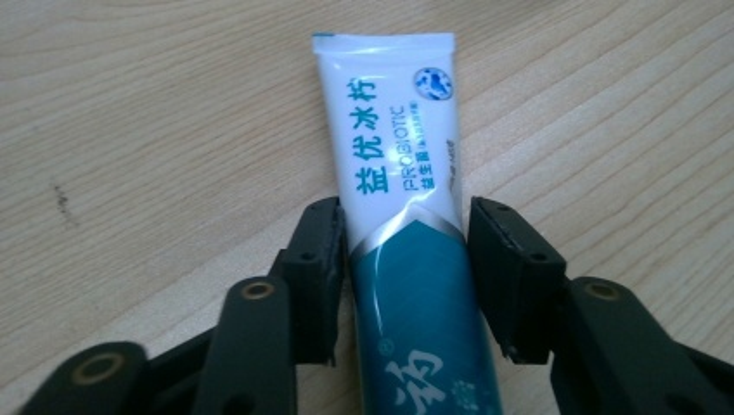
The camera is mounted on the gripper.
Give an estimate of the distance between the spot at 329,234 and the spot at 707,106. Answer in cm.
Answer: 13.7
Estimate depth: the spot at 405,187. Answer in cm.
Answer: 8.8
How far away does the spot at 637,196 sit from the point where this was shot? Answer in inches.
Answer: 4.6
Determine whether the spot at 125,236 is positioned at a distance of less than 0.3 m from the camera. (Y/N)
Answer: Y
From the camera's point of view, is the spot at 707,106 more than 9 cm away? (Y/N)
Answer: Y
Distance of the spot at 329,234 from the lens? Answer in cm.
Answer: 8.0
